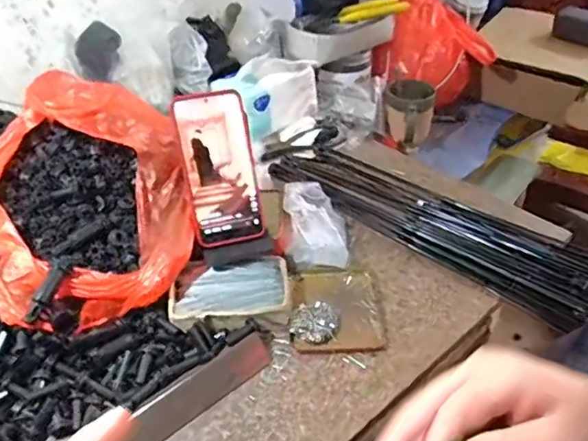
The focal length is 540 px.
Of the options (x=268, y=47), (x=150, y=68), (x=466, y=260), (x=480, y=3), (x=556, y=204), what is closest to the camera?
(x=466, y=260)

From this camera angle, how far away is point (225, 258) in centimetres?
61.5

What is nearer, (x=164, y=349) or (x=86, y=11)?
(x=164, y=349)

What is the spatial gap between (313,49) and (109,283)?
21.71 inches

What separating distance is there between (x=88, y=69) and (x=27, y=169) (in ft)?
0.661

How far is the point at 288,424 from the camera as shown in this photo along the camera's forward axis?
1.631 ft

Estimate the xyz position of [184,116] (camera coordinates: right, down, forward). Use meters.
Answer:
(-0.119, -0.112, 0.591)

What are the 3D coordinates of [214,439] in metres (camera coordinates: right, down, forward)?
(-0.073, 0.203, 0.484)

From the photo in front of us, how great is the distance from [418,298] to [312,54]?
1.611ft

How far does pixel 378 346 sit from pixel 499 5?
1168 mm

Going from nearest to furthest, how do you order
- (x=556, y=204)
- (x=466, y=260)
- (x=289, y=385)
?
(x=289, y=385), (x=466, y=260), (x=556, y=204)

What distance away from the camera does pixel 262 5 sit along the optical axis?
0.976 m

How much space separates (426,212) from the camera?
73.7 cm

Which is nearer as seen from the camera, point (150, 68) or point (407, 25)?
point (150, 68)

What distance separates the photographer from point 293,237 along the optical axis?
0.649 meters

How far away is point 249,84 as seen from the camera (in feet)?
2.707

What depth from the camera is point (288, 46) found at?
94.5 cm

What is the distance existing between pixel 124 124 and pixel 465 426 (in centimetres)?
49.8

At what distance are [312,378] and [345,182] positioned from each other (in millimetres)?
343

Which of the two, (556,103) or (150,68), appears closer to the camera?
(150,68)

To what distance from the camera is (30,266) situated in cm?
54.6

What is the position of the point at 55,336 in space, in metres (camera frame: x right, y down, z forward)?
(-0.237, 0.115, 0.529)

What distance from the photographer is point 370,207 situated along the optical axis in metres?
0.756
